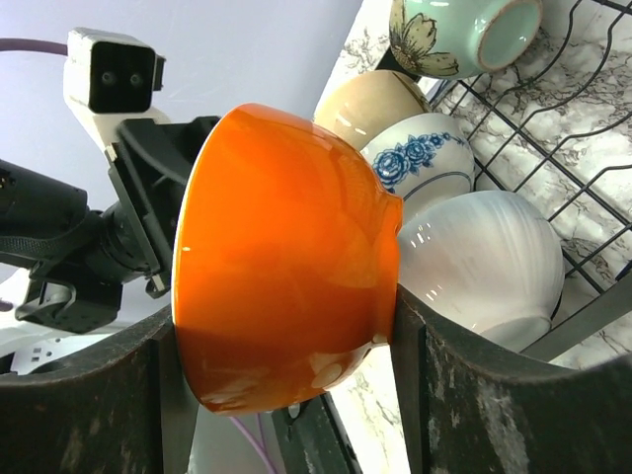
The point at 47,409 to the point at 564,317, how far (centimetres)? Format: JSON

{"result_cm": 29.2}

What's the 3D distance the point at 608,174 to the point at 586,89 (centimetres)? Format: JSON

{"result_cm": 6.8}

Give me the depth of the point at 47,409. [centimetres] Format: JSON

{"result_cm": 5.1}

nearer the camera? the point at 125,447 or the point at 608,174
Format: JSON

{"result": "point at 125,447"}

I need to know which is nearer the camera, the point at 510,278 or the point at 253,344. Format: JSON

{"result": "point at 253,344"}

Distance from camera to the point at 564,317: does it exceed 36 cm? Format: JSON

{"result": false}

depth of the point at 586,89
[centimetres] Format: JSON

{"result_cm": 27.3}

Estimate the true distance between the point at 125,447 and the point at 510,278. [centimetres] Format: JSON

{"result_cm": 18.6}

